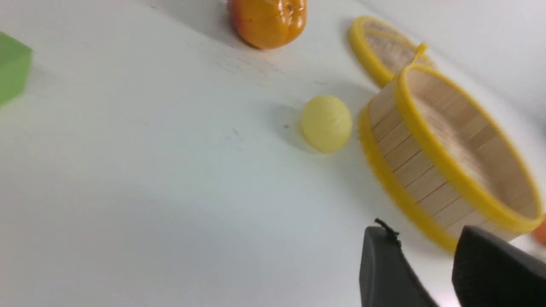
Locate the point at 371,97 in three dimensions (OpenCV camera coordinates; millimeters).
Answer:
(127, -81, 509)

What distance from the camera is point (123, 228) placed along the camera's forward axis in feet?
0.676

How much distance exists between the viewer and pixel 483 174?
0.488 meters

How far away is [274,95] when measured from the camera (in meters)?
0.378

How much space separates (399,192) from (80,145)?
28.6cm

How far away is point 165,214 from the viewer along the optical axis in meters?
0.226

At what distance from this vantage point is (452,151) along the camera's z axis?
47.7cm

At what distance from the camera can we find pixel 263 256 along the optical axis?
0.815 ft

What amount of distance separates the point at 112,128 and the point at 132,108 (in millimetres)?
26

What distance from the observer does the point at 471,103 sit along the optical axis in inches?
20.36

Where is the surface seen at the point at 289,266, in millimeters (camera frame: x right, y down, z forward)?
(10, 72, 256)

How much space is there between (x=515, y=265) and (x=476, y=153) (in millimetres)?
475

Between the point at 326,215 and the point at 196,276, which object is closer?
the point at 196,276

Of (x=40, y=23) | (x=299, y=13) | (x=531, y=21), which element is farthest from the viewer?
(x=531, y=21)

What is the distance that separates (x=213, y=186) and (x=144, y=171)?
0.046 meters

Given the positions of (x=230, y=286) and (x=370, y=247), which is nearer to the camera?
(x=370, y=247)

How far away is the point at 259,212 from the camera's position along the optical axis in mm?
269

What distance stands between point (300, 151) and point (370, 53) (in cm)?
27.8

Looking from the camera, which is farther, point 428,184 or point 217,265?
point 428,184

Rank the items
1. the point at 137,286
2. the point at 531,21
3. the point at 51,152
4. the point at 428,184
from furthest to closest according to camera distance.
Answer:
the point at 531,21 > the point at 428,184 > the point at 51,152 > the point at 137,286

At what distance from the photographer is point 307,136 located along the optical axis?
0.355 m

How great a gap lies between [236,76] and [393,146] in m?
0.168

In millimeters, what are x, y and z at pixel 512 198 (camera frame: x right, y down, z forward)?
(290, 49, 474)
